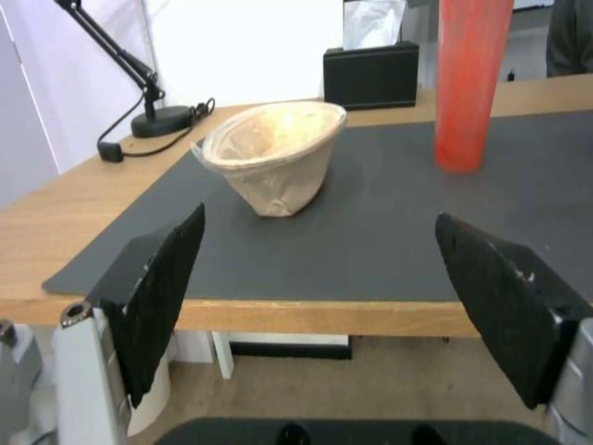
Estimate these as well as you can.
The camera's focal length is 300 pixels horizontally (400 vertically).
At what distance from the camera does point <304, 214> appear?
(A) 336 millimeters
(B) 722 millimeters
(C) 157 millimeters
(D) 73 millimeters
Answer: (A) 336 millimeters
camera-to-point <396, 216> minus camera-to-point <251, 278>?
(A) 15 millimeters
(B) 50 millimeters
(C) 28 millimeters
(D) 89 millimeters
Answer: (B) 50 millimeters
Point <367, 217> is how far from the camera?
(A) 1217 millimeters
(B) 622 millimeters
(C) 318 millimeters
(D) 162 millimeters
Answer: (C) 318 millimeters
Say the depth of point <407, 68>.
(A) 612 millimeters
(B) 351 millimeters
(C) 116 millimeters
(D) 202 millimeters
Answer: (A) 612 millimeters
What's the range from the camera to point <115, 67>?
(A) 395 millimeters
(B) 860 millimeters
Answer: (B) 860 millimeters
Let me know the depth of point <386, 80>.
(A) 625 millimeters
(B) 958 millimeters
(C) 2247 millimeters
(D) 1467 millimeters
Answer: (A) 625 millimeters
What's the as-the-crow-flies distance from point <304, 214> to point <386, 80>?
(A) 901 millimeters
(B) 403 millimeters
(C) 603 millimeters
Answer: (B) 403 millimeters
